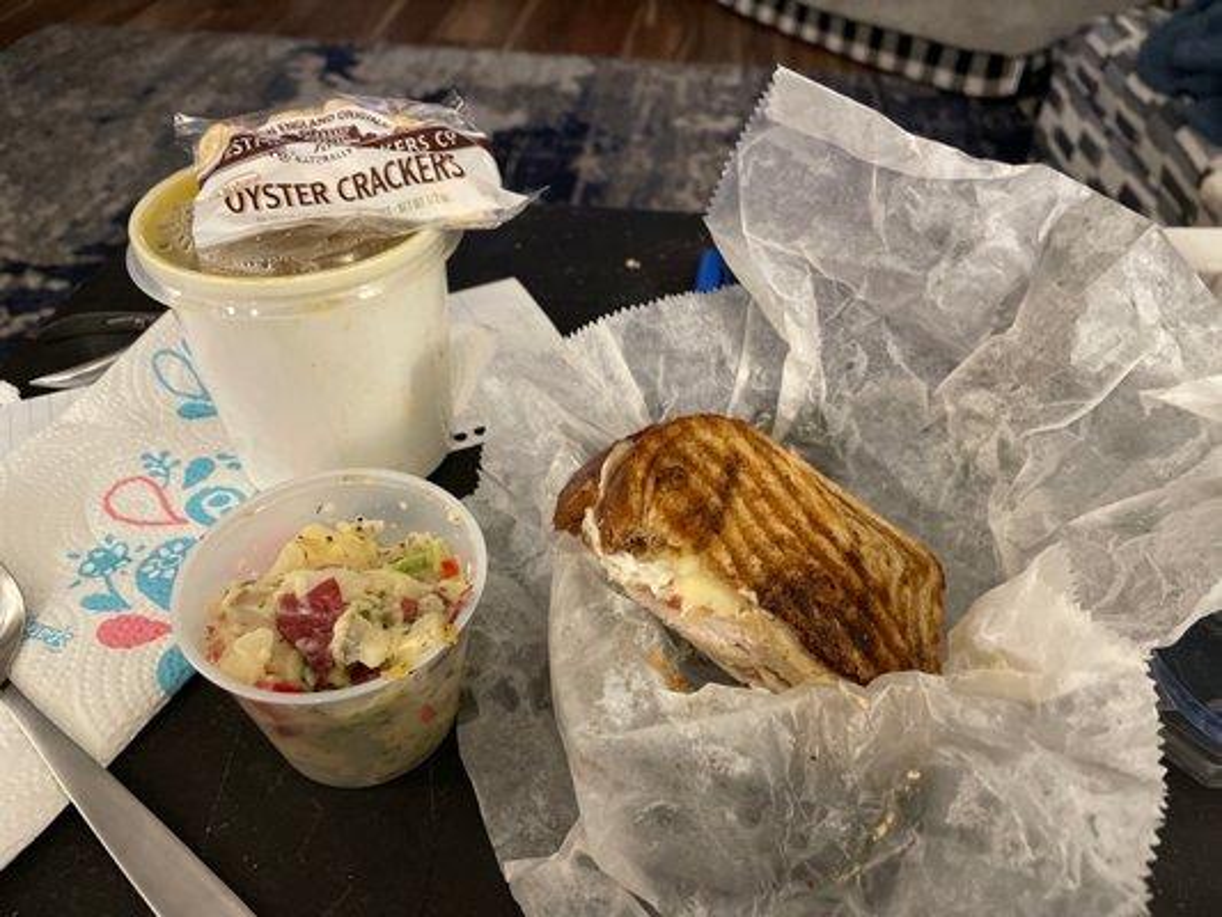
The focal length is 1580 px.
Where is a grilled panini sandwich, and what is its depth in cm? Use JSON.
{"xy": [755, 553], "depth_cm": 43.4}
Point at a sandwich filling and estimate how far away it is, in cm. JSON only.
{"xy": [711, 615], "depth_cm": 42.9}
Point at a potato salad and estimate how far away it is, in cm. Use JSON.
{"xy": [340, 610], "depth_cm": 41.9}
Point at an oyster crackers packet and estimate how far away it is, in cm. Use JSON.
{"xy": [345, 173], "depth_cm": 47.3}
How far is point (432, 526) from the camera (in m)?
0.47
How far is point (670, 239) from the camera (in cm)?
64.4
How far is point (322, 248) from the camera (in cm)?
46.8
